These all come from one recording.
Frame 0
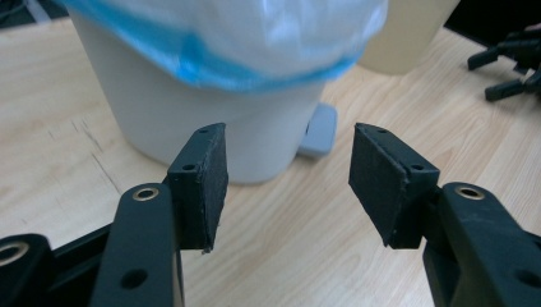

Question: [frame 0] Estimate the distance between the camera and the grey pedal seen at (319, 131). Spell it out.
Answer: two hundred seventy-three millimetres

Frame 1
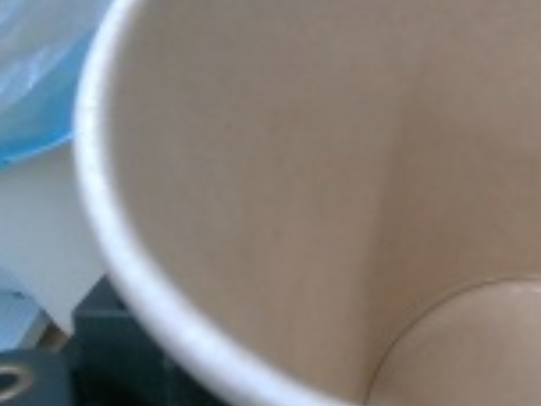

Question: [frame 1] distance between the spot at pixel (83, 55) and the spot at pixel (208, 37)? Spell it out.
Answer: one hundred ninety-one millimetres

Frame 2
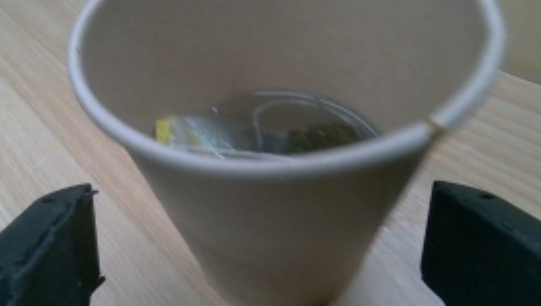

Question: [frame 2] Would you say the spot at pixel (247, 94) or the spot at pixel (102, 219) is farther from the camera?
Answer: the spot at pixel (102, 219)

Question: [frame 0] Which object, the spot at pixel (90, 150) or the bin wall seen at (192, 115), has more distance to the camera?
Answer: the spot at pixel (90, 150)

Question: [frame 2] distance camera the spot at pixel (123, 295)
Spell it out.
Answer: one hundred twenty-nine millimetres

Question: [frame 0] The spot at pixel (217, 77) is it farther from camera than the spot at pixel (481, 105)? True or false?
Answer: false

